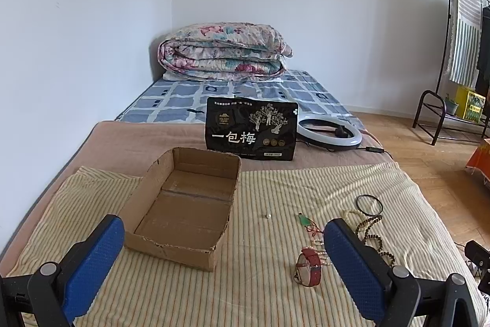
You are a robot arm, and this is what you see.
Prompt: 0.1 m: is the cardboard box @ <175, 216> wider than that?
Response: yes

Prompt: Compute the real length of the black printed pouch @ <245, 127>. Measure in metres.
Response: Estimated 0.233 m.

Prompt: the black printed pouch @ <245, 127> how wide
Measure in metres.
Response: Probably around 0.149 m.

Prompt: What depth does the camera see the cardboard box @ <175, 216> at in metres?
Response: Estimated at 0.445 m.

